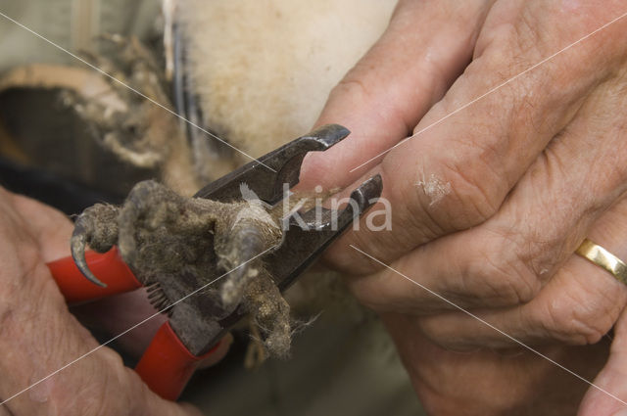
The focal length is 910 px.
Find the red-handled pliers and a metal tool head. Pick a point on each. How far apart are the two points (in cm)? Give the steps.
Red-handled pliers: at (195, 309), depth ≈ 23.6 cm
Metal tool head: at (294, 227), depth ≈ 23.0 cm
Difference across the image ≈ 3.4 cm
Depth difference = 23.6 − 23.0 = 0.6 cm
Straight-line distance = √(difference across the image² + depth difference²) = √(3.4² + 0.6²) = 3.5 cm
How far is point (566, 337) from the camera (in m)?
0.258
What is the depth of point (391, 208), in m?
0.243
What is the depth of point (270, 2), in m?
0.304
